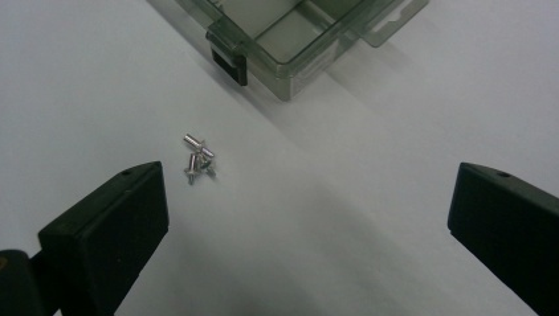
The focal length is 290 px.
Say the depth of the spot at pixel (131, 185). 74 millimeters, roughly.
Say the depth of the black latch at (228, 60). 152 millimeters, roughly.
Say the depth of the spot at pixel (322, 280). 144 millimeters, roughly.
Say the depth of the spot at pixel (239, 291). 145 millimeters, roughly.
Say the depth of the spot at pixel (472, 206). 84 millimeters, roughly.
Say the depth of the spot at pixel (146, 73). 182 millimeters, roughly.
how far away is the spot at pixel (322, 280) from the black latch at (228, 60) Somewhere around 124 millimeters.
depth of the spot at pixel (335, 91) Approximately 172 millimeters.
